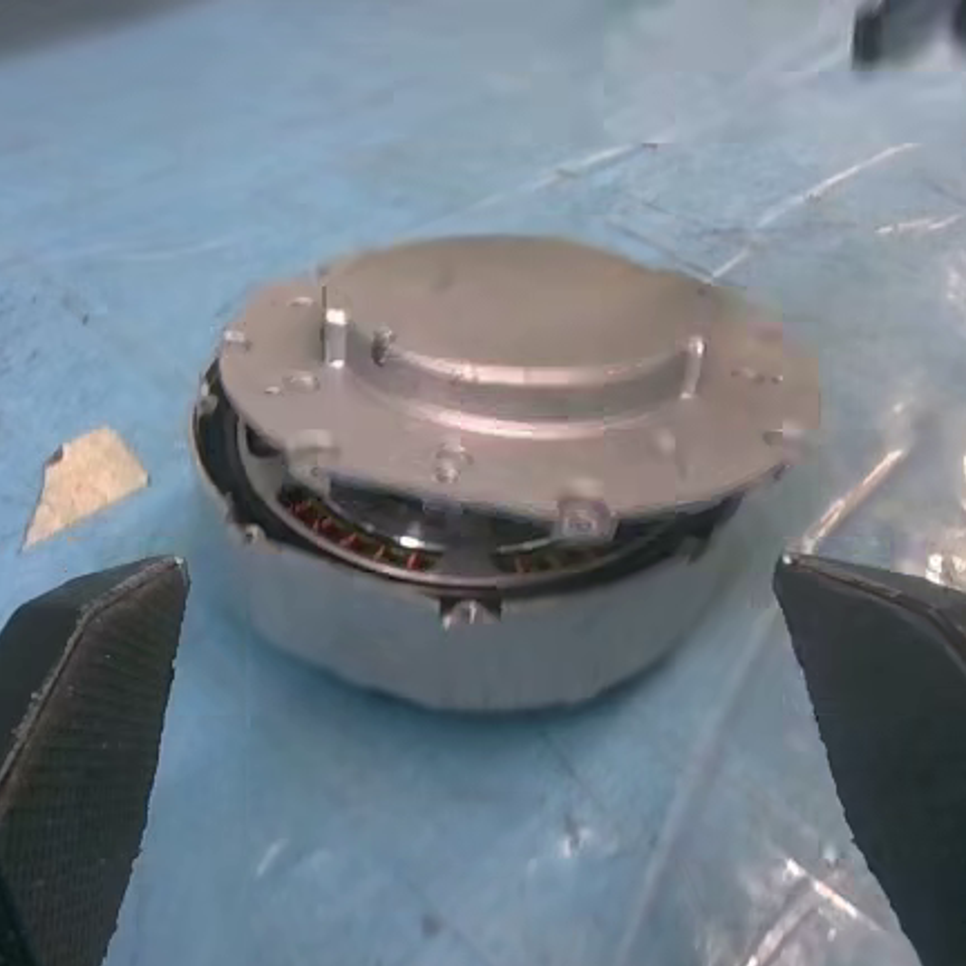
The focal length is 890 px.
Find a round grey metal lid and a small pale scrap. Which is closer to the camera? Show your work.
Round grey metal lid: at (560, 381), depth ≈ 12.1 cm
Small pale scrap: at (92, 470), depth ≈ 18.8 cm
Comparison: 12.1 < 18.8
Closer: round grey metal lid
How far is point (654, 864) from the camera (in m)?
0.129
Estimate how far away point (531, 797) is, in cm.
13.4
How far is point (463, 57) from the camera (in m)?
0.385
